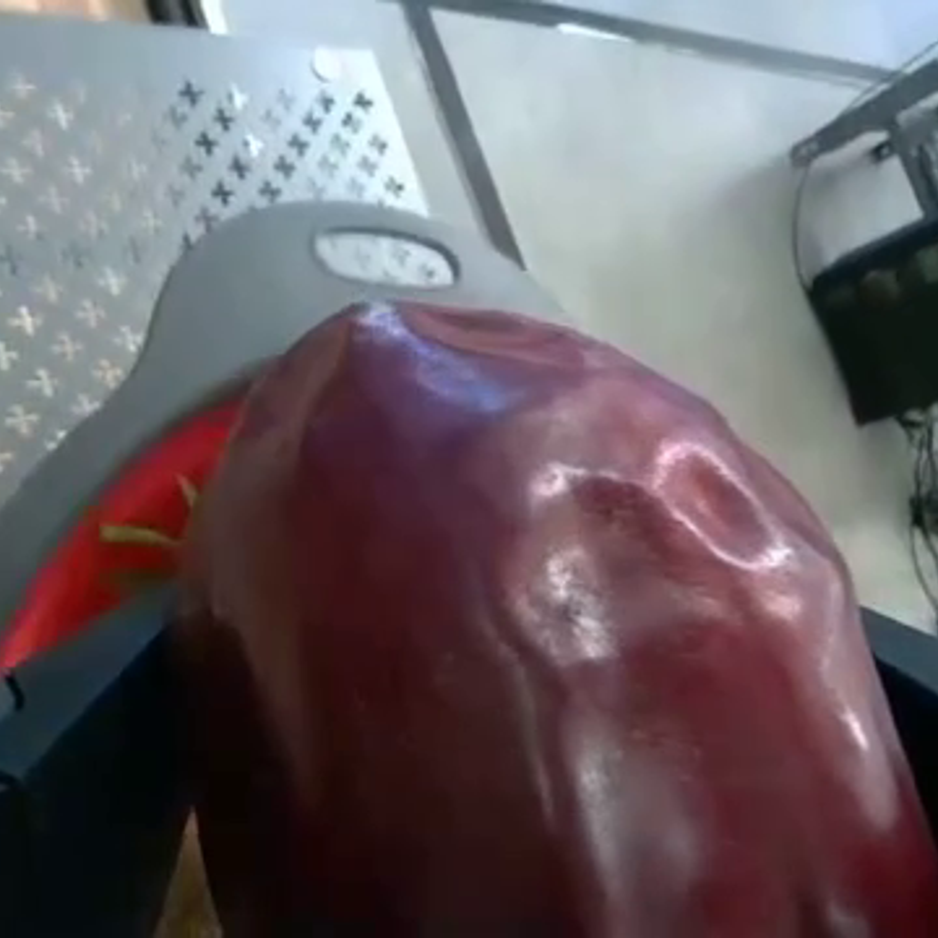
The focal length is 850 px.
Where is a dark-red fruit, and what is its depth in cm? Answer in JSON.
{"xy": [548, 626], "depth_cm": 6.1}
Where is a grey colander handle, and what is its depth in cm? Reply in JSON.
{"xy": [384, 256], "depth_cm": 17.1}
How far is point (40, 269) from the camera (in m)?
0.211
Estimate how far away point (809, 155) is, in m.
2.508
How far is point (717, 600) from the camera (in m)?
0.064
